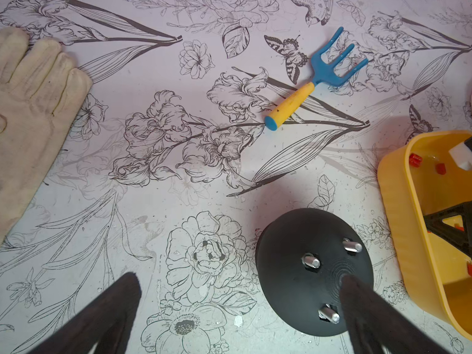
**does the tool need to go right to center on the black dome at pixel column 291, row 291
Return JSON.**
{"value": true}

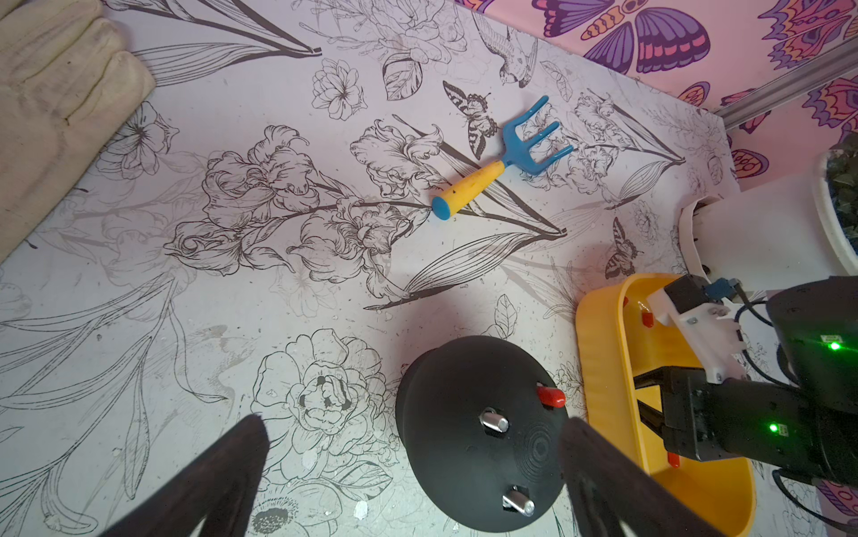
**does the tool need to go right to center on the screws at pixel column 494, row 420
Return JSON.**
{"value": true}

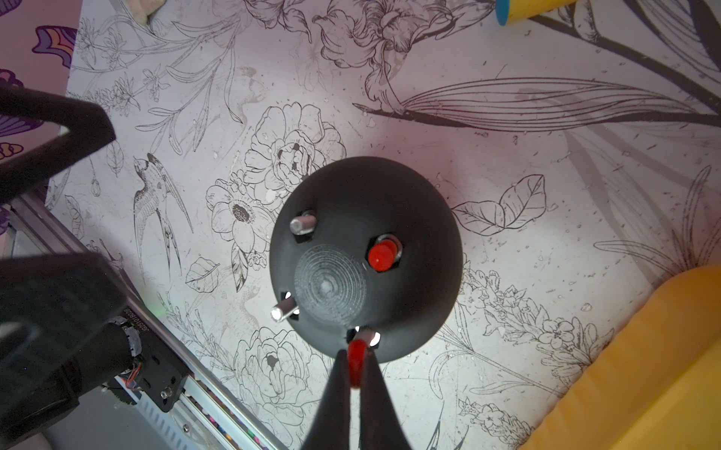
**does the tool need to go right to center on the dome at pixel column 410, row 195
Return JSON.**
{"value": true}

